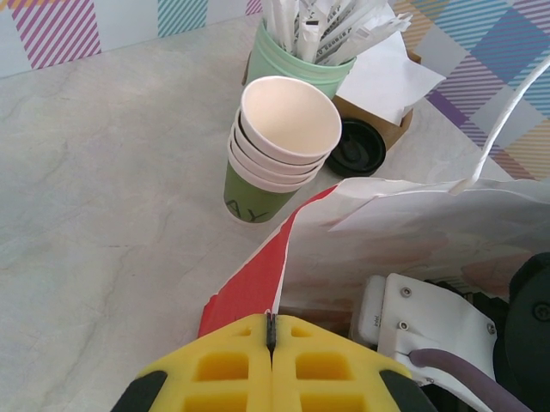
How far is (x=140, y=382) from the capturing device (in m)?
0.06

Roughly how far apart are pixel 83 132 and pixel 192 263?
0.20 m

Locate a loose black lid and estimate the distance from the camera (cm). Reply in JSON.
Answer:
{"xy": [357, 148], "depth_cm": 48.1}

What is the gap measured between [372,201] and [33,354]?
30.0 cm

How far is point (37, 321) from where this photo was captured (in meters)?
0.29

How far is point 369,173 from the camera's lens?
1.506 ft

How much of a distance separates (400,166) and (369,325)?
40.2cm

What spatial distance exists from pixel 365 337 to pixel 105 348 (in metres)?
0.24

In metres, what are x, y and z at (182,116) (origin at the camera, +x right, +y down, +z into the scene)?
(-0.116, -0.120, 0.445)

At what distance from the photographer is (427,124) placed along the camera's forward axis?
1.954 ft

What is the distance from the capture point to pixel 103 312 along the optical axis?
0.31m

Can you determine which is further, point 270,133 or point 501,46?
point 501,46

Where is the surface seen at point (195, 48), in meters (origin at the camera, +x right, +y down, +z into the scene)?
(-0.115, -0.244, 0.515)

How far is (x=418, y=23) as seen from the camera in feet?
2.14

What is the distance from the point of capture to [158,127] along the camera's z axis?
425mm

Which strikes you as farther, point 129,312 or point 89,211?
point 89,211

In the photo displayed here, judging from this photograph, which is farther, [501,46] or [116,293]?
[501,46]

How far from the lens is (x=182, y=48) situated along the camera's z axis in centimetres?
50.7
